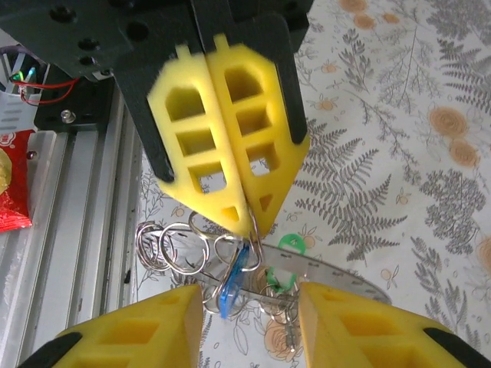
Q: How far to the side of the end effector does the snack packet lie? Give it in centimetres.
A: left: 19.6
Q: How much more must the gripper move forward for its fingers to be level with the snack packet? Give it in centimetres. Just the number.
A: 15.3
